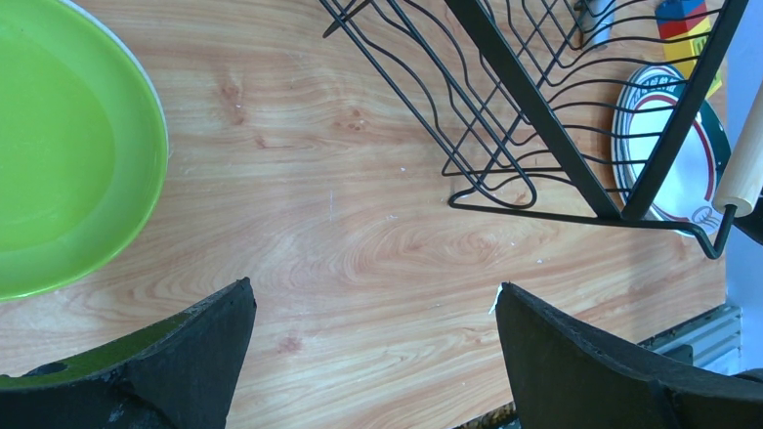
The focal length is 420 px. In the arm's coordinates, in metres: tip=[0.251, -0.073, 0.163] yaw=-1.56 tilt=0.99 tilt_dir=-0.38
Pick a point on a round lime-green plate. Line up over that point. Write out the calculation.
Round lime-green plate: pixel (35, 156)
Going straight down, the gripper lands at: (257, 262)
Offset right in the picture ~ -0.117 m
Offset up in the picture ~ 0.057 m
Picture right, in the arm's axes = (cos(yaw), sin(yaw)) = (cos(-1.56), sin(-1.56)) = (0.011, -1.000)
Picture up, in the arm's axes = (-sin(yaw), cos(yaw)) = (1.000, 0.011)
Move = offset right * picture right + offset up * picture up = -0.117 * (0.011, -1.000) + 0.057 * (1.000, 0.011) = (0.056, 0.118) m
New position = tip + move = (0.251, -0.073) + (0.056, 0.118) = (0.307, 0.045) m
Length of the move = sqrt(0.056**2 + 0.118**2) = 0.131 m
Lined up already (within 0.02 m)? 0.131 >= 0.02, so no
